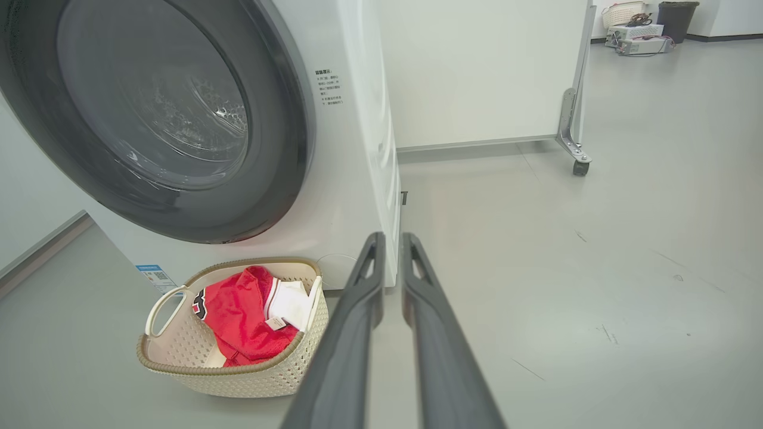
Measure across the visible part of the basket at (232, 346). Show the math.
Real size ≈ 24.1 cm
Endpoints: (232, 261), (232, 397)
Size in the image = 397 - 261 = 136 px
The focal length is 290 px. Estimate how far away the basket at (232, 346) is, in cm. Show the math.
Depth = focal length · real size / size in the image = 290 · 24.1 / 136 = 51.4 cm
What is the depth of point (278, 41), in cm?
33.6
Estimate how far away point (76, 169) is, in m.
0.456
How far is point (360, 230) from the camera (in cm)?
52.2
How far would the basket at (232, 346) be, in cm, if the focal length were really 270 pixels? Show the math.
Depth = focal length · real size / size in the image = 270 · 24.1 / 136 = 47.8 cm
